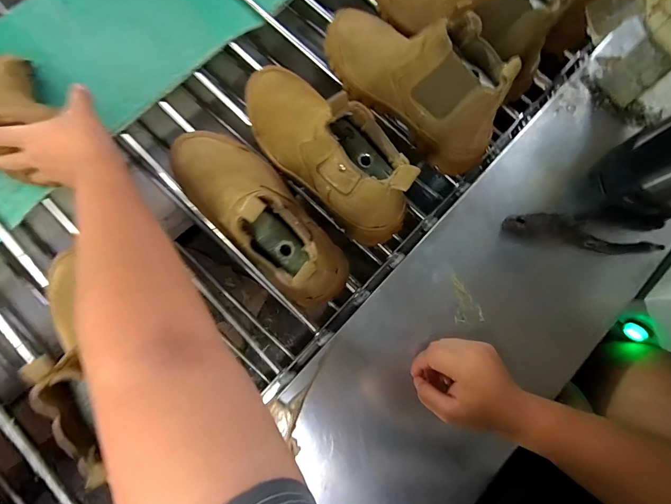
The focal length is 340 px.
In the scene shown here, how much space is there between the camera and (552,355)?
41.5 centimetres

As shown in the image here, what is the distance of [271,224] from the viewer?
0.347 metres

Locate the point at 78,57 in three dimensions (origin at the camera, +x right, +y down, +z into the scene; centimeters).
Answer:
(-39.6, -29.9, 55.2)

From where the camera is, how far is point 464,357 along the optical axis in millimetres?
340

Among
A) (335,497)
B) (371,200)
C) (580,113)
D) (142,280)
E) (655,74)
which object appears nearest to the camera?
(142,280)

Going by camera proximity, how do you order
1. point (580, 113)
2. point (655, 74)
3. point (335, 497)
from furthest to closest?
point (335, 497), point (580, 113), point (655, 74)

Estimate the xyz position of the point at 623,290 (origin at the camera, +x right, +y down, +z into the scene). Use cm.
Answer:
(37.5, 5.0, 43.0)

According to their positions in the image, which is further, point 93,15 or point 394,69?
point 93,15

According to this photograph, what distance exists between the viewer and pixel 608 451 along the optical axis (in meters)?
0.312

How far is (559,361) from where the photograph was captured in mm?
412

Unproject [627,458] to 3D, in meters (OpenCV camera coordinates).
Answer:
(0.274, 0.193, 0.308)

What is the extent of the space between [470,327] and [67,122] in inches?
19.65

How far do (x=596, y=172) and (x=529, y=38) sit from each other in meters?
0.188

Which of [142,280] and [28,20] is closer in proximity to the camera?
[142,280]

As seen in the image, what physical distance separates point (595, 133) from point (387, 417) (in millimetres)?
536

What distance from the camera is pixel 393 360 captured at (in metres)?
0.602

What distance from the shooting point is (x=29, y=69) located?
21.22 inches

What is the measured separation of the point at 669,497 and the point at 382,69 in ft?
1.729

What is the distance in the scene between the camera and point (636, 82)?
0.422m

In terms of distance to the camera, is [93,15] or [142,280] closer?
[142,280]

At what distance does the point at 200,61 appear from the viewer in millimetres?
533

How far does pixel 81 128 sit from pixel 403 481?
2.110ft

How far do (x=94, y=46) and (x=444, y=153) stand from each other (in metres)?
0.564
